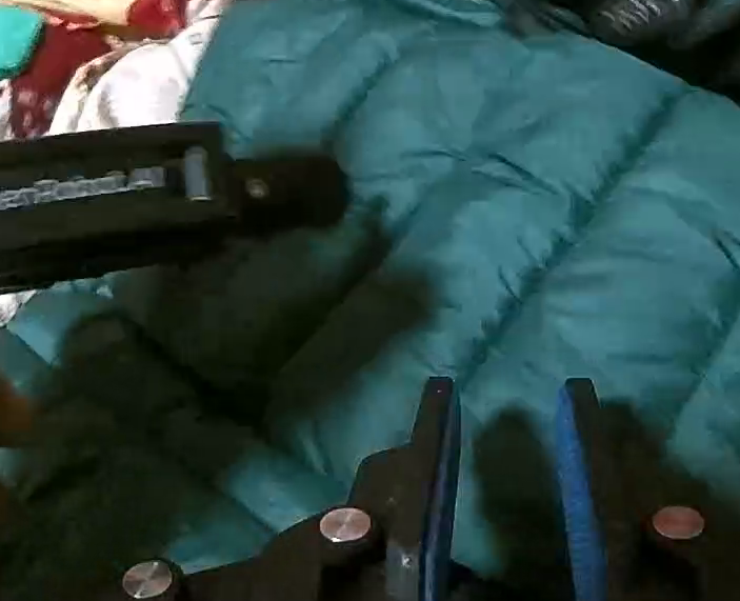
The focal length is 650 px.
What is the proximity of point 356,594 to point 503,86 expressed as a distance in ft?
0.497

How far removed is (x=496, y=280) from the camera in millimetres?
156

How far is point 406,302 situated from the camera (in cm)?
16.4

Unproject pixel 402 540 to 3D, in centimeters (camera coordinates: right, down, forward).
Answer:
(0.3, 3.2, 8.2)

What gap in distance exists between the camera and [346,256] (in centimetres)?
18.0

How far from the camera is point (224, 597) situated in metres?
0.077

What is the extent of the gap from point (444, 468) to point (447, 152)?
109 mm

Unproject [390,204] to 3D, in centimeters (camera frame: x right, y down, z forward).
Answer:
(0.5, -2.7, 18.3)

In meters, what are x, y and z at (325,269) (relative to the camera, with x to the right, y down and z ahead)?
(-0.012, -0.008, 0.180)

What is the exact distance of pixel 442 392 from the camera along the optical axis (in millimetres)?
112

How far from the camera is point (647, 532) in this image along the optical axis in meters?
0.073

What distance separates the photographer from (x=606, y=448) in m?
0.091

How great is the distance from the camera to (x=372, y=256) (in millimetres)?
179

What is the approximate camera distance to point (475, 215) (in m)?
0.164
